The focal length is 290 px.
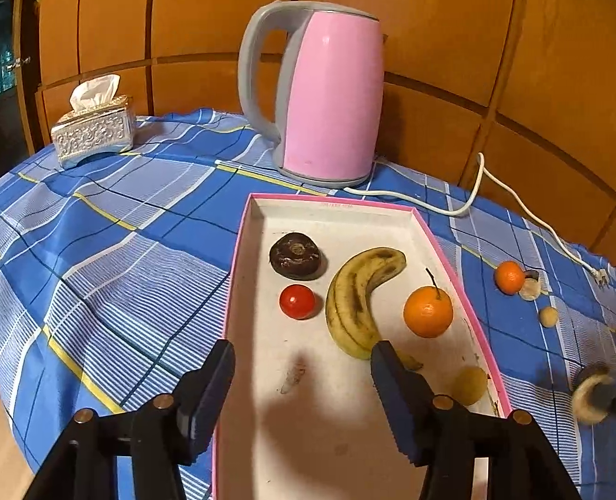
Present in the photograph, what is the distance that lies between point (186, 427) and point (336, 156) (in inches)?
13.23

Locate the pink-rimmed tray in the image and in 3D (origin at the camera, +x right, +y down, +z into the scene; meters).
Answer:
[385,236], at (0.086, -0.016, 0.307)

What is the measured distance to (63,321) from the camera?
16.1 cm

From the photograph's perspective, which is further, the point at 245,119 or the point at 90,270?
the point at 245,119

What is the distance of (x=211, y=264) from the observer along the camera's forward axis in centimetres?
25.0

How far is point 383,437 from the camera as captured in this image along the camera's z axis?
0.15 m

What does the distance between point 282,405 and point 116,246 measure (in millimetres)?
230

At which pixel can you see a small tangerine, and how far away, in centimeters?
(507, 277), 26.4 centimeters

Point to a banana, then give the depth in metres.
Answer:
(358,299), 0.203 metres

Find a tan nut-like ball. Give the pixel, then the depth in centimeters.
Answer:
(546, 316), 24.0 centimeters

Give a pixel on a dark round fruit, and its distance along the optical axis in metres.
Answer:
(294, 254), 0.234 metres

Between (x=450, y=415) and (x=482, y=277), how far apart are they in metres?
0.27

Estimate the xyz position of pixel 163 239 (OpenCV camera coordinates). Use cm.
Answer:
(-14.9, -1.2, 27.0)

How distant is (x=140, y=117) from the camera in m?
0.59

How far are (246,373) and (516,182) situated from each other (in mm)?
562

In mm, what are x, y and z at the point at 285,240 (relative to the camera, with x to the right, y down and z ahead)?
(-20, -8, 246)

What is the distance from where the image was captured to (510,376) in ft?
0.63

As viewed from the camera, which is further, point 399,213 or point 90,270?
point 399,213

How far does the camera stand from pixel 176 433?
6.2cm

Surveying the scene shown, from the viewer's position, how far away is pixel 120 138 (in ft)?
1.39

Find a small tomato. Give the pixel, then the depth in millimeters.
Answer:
[296,301], 201 millimeters

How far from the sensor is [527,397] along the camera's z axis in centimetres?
17.5

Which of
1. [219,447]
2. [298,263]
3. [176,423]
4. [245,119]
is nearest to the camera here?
[176,423]
